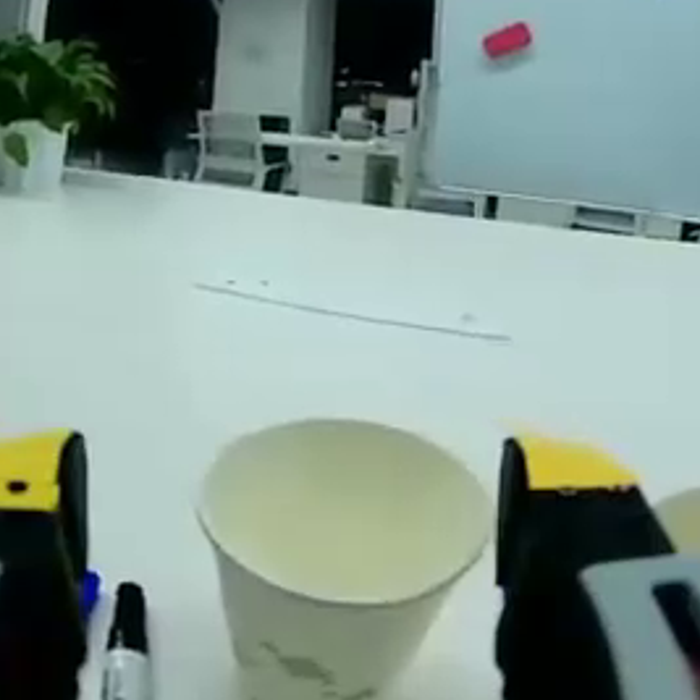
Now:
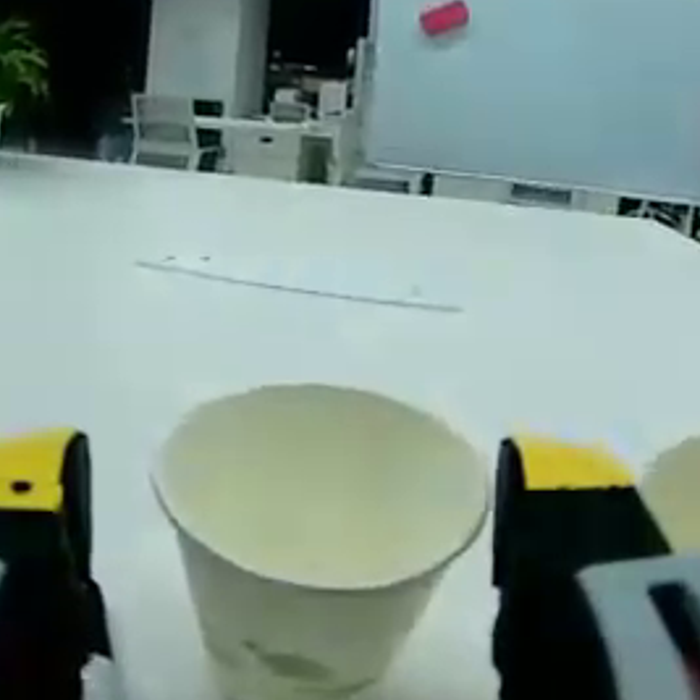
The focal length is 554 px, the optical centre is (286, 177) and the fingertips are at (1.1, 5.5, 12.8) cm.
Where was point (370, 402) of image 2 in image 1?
[401, 439]
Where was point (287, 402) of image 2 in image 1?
[325, 436]
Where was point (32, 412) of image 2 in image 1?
[64, 418]
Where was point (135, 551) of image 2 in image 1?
[179, 564]
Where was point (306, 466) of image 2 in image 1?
[333, 496]
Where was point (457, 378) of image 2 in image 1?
[501, 411]
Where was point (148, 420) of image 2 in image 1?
[201, 442]
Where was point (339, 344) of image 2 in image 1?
[389, 373]
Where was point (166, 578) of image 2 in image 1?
[204, 588]
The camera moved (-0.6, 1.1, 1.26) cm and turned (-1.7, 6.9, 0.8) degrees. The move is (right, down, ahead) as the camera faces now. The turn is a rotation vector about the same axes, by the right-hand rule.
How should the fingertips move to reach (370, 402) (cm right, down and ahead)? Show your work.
Same point in image 1: (401, 439)
Lens distortion: too large to triangulate
Depth ≈ 13.5 cm
Right of the camera ≈ 2.2 cm
Down from the camera ≈ 5.9 cm
Offset = (right, down, depth) - fingertips = (2.2, 5.9, 13.5) - (1.1, 5.5, 12.8) = (1.1, 0.4, 0.7) cm
Is that point where the fingertips would close? maybe
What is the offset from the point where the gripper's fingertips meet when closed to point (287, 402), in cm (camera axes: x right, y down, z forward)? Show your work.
Same point in image 1: (325, 436)
Lens distortion: too large to triangulate
Depth ≈ 13.4 cm
Right of the camera ≈ 0.0 cm
Down from the camera ≈ 5.8 cm
Offset = (right, down, depth) - fingertips = (0.0, 5.8, 13.4) - (1.1, 5.5, 12.8) = (-1.1, 0.3, 0.6) cm
Is that point where the fingertips would close? maybe
